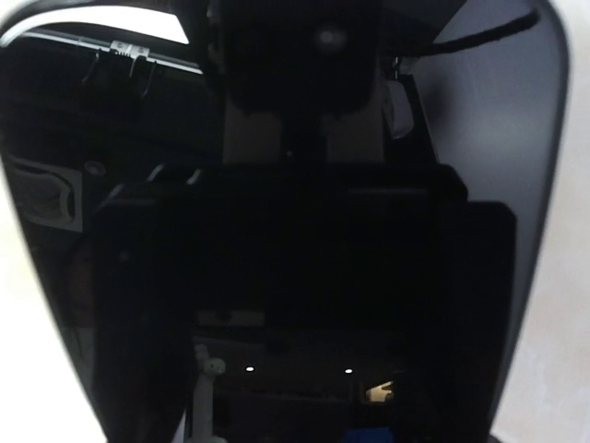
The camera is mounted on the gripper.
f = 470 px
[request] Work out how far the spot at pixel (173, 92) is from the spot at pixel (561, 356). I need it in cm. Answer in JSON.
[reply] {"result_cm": 13.4}
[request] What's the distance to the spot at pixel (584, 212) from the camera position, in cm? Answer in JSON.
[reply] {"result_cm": 12.4}
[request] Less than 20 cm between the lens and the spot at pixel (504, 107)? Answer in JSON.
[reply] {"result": true}
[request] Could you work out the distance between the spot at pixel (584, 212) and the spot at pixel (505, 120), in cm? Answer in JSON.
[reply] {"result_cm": 3.6}
